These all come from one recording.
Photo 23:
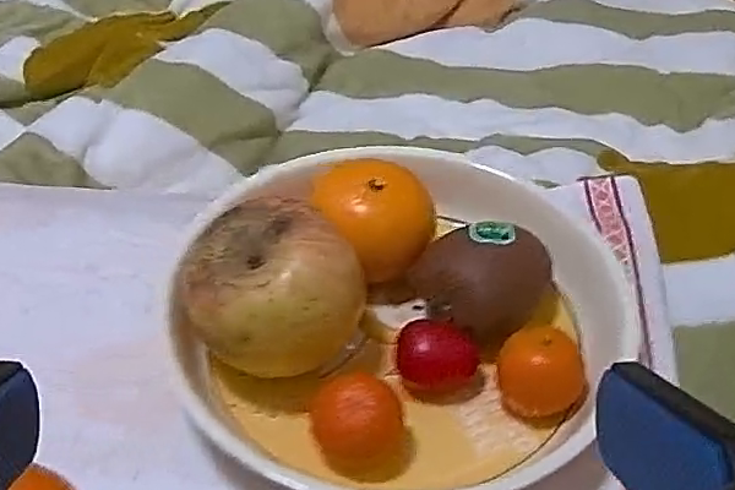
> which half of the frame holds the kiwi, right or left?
right
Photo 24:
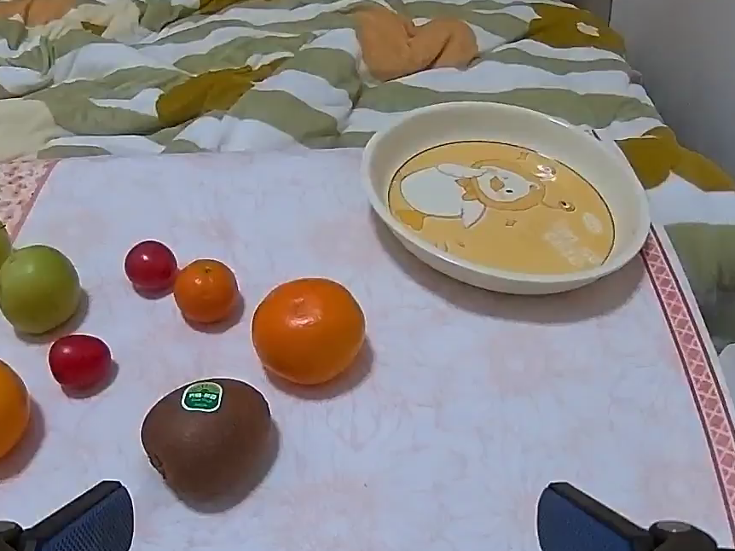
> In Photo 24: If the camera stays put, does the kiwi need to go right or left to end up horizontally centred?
right
